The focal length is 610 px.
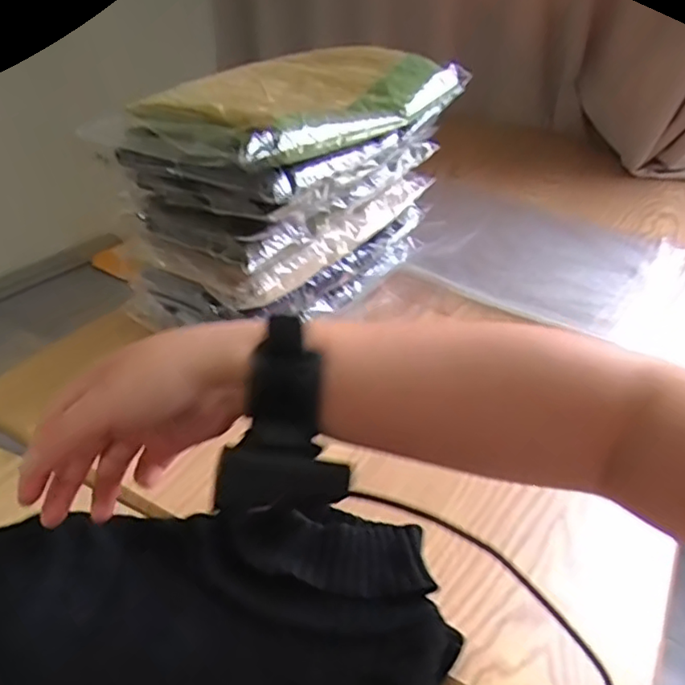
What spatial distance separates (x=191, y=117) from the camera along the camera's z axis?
1.582 feet

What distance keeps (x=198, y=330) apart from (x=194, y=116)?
25.3 centimetres

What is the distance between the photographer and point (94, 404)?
298 mm

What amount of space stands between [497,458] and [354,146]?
0.974 ft

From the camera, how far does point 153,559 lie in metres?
0.418

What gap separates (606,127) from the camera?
1.202 meters

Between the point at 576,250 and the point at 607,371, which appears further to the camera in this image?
the point at 576,250

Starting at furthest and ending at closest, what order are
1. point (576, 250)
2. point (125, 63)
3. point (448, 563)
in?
1. point (125, 63)
2. point (576, 250)
3. point (448, 563)

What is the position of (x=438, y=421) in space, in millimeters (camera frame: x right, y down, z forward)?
(52, 43, 328)

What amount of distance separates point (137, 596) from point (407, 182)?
465 millimetres

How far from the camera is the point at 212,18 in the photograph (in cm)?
154.2

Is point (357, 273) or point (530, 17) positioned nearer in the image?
point (357, 273)

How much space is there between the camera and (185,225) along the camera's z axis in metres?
0.532

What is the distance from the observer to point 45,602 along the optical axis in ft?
1.292

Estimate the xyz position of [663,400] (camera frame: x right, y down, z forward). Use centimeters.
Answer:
(15.2, 2.8, 28.9)

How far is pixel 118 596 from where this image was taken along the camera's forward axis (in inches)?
15.66

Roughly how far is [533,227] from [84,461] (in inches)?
31.66

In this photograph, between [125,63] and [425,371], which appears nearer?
[425,371]

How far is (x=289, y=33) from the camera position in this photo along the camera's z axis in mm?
1530

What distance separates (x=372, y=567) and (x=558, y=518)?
16.4cm

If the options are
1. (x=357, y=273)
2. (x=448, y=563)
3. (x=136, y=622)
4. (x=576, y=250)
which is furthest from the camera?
(x=576, y=250)

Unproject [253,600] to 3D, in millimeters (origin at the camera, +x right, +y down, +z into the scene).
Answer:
(-58, 169, 398)

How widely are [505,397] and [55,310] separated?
172.3cm
